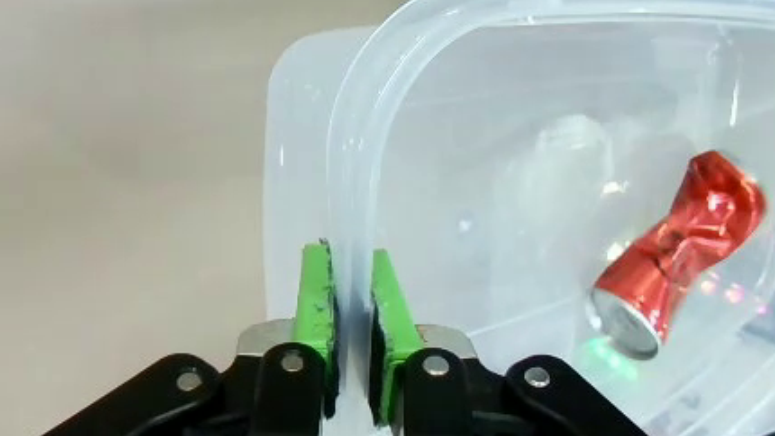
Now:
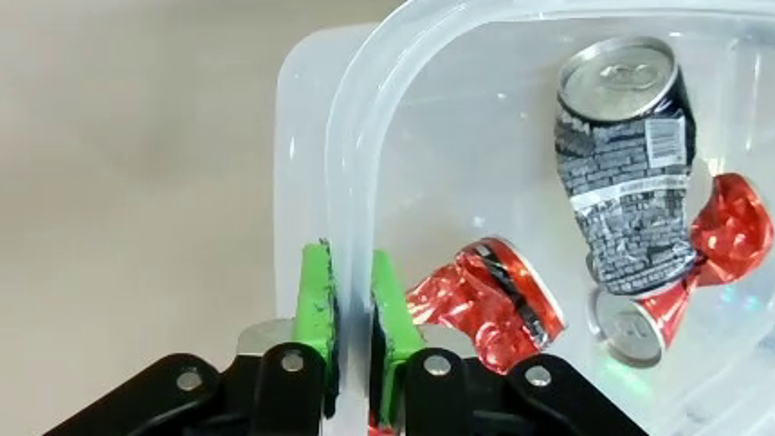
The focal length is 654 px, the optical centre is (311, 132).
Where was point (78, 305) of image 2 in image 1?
[53, 279]
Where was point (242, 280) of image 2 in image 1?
[220, 254]
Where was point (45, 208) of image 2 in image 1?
[20, 178]
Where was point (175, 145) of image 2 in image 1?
[152, 114]
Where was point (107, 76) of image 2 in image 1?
[83, 43]
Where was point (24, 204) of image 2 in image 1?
out of view
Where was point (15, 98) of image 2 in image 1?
out of view
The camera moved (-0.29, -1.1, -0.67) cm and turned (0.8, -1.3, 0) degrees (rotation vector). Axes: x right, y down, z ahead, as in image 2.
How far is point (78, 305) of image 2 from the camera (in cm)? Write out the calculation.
Same point in image 1: (53, 279)
Lens distortion: too large to triangulate
Estimated depth ≈ 32.9 cm
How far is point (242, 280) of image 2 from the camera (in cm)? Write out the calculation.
Same point in image 1: (220, 254)
Lens distortion: small
Corrected for the turn = (220, 254) rotated by (-0.8, 1.3, 0) degrees = (235, 263)
Shift in y = 263 − 280 = -17 px
Pixels from centre = 263 − 132 = 131 px
Depth = (focal length × move down − pixels from centre × move ahead) ÷ shift = (654 × (-1.1) − 131 × (-0.67)) ÷ (-17) = (-719.4 − (-87.77)) ÷ (-17) = -631.63 ÷ (-17) = 37.2 cm
